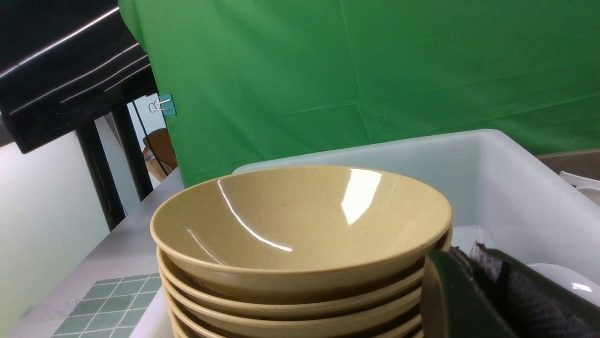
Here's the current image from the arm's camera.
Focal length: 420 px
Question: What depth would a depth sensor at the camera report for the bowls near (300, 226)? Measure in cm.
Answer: Estimated at 38.8 centimetres.

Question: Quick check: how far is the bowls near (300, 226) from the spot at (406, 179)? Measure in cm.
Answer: About 10.4 centimetres, straight-line.

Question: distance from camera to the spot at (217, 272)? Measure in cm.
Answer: Somewhere near 23.9 centimetres.

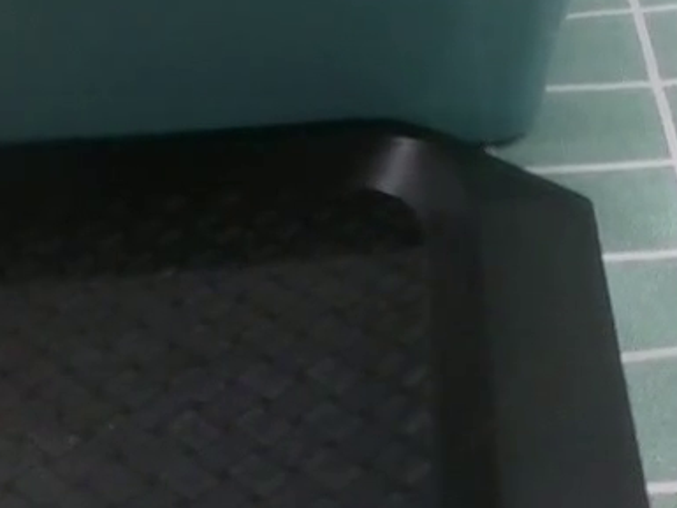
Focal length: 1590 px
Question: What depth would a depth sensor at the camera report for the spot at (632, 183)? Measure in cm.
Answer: Estimated at 42.2 centimetres.

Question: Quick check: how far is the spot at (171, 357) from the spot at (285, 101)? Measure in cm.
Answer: About 8.8 centimetres, straight-line.

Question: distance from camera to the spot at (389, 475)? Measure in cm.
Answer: Somewhere near 33.4 centimetres.

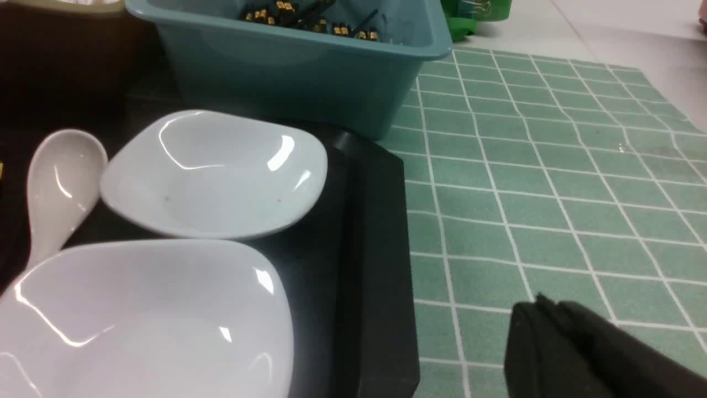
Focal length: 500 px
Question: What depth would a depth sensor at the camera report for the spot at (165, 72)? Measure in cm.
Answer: Estimated at 46.8 centimetres.

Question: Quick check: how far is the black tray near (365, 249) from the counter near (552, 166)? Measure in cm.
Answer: About 23.5 centimetres, straight-line.

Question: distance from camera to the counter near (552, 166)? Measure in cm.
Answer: Somewhere near 44.2 centimetres.

